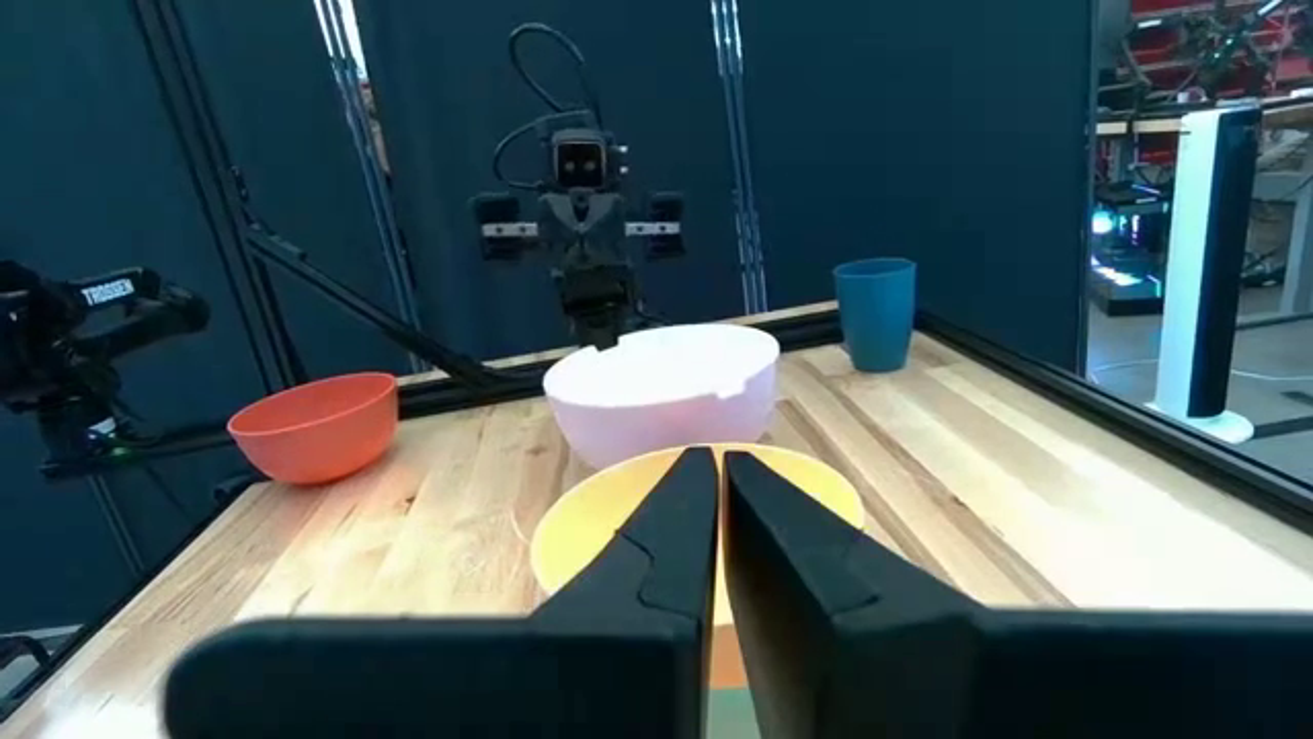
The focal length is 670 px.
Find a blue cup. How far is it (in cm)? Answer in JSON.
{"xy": [872, 280], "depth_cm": 63.0}
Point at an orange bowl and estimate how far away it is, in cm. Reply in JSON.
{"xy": [312, 432], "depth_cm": 57.5}
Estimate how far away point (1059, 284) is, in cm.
175.6
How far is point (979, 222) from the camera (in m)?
1.69
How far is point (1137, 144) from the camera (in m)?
3.32
